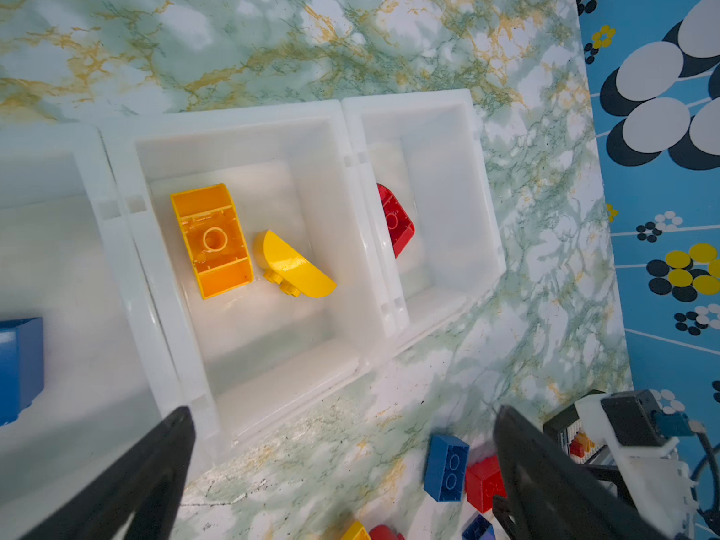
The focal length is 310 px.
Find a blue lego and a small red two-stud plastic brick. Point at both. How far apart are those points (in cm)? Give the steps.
Blue lego: pixel (449, 451), depth ~ 29.8 cm
Small red two-stud plastic brick: pixel (483, 481), depth ~ 31.0 cm
Gap across the image ~ 5.3 cm
Depth gap = 31.0 - 29.8 = 1.2 cm
Total distance = sqrt(gap across the image**2 + depth gap**2) = sqrt(5.3**2 + 1.2**2) = 5.4 cm
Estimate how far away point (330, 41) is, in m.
0.27
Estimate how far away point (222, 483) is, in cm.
21.7
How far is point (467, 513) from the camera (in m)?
0.33
